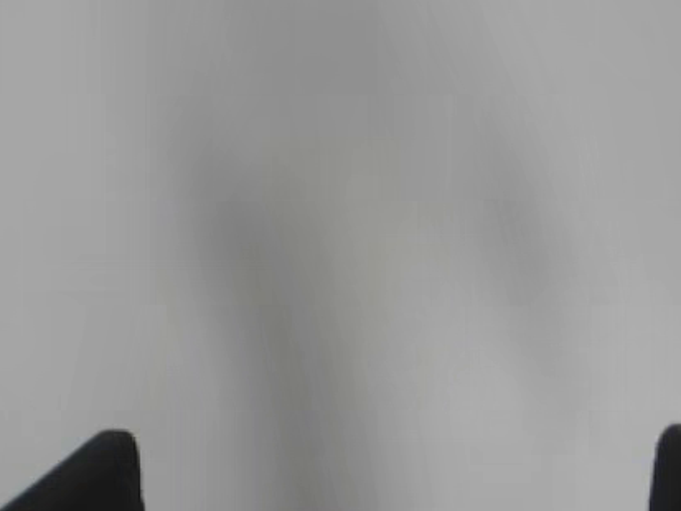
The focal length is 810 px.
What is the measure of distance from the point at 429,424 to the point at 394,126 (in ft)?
0.369

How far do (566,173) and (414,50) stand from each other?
73 mm

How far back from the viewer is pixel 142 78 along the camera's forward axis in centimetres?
33.1

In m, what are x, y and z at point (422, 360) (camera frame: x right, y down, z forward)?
(0.031, 0.039, 0.301)

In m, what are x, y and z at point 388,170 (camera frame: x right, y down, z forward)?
(0.018, -0.032, 0.305)

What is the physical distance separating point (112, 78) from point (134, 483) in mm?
247

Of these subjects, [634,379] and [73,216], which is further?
[73,216]

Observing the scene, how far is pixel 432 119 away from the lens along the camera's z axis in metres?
0.301

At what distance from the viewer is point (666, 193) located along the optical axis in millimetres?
279

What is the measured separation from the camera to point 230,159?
0.321 meters

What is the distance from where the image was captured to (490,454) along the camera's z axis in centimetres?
29.4

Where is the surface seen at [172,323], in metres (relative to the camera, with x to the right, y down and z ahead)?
(-0.067, 0.027, 0.326)

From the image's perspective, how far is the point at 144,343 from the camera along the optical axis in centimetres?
32.9

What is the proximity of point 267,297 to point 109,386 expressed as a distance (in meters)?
0.076

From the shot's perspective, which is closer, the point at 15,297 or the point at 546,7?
the point at 546,7

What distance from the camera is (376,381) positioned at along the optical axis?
0.305 metres

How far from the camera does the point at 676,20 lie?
0.918 ft

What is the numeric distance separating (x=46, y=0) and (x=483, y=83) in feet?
0.606

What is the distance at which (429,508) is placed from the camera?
300 millimetres

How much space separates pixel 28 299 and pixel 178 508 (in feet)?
0.346
